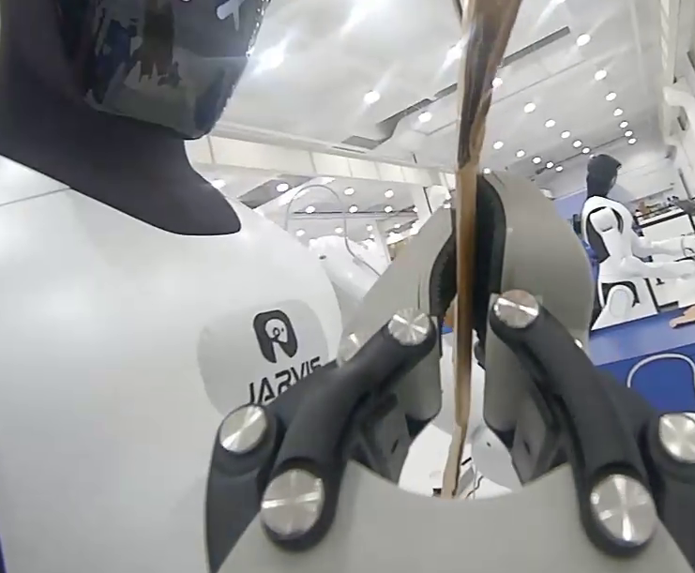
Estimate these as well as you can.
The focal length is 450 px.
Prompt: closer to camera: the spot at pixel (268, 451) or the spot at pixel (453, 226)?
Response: spot at pixel (268, 451)

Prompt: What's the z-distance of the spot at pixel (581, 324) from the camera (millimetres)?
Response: 90

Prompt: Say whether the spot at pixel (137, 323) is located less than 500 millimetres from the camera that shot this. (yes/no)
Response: yes

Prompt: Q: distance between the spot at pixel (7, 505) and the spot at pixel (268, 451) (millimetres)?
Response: 193

